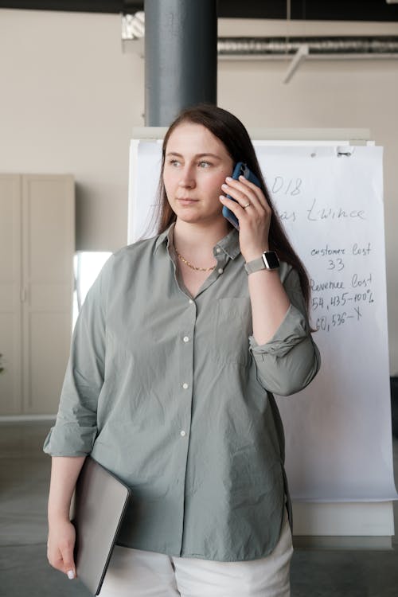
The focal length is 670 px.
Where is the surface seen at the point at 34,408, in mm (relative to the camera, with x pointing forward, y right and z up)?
(6848, -1683, -1129)

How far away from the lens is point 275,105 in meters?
7.56

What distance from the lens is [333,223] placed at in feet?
7.49

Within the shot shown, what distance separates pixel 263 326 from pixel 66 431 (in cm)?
42

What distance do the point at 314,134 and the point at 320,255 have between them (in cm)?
43

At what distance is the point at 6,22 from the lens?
726 cm

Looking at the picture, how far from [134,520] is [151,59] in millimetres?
2238

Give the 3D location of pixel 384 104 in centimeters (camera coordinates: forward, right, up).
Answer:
(761, 211, 221)

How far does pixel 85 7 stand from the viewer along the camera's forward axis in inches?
288

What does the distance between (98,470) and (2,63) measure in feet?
22.8

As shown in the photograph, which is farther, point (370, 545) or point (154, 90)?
point (154, 90)

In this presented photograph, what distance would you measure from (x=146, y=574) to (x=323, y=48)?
6.84 metres

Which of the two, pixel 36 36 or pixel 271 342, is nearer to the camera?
pixel 271 342

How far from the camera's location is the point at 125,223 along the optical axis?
300 inches

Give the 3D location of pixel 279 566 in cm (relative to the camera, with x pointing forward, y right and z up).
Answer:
(126, 15, -50)

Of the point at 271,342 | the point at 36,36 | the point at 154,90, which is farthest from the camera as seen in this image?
the point at 36,36

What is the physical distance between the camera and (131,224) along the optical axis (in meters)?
2.21

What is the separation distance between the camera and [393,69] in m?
7.62

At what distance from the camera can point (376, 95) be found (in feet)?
25.0

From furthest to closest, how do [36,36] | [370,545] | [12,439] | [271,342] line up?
1. [36,36]
2. [12,439]
3. [370,545]
4. [271,342]

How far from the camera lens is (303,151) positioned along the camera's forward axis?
2.28 metres

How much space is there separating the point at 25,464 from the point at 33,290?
78.6 inches

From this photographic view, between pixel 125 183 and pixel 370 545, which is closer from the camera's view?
pixel 370 545
